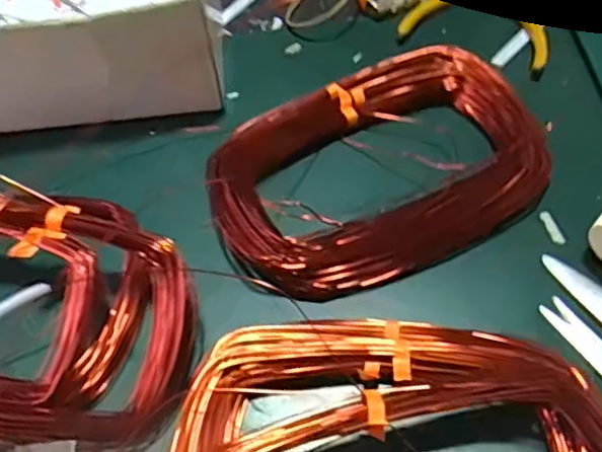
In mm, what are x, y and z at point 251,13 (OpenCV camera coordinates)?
(-34, -146, 436)

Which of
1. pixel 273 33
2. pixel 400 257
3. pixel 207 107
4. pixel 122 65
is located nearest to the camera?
pixel 400 257

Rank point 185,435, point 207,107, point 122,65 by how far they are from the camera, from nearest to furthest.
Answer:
point 185,435 < point 122,65 < point 207,107

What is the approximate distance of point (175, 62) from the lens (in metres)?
0.349

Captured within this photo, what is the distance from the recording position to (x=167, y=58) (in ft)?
1.134

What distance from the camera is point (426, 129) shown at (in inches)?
14.19

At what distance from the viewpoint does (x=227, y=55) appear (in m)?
0.406

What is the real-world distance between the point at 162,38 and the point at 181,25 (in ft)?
0.044

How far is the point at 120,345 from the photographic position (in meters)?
0.296

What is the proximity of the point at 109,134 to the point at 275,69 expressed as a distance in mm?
112

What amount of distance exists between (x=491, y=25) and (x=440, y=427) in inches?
11.03

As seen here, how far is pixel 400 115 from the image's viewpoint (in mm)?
365

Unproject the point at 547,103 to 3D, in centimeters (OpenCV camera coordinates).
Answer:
(14.6, -7.2, 37.4)

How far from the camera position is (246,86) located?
397 mm

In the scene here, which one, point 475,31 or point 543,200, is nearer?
point 543,200

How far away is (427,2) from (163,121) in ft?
0.617

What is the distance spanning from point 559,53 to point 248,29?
0.198 metres

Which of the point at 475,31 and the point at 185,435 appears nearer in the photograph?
the point at 185,435

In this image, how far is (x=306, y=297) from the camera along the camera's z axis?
0.314m

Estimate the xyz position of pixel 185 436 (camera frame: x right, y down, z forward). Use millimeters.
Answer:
(-47, 87, 261)

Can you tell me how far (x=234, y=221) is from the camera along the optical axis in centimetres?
31.9

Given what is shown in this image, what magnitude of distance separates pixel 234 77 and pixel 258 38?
0.039m

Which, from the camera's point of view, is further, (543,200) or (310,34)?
(310,34)
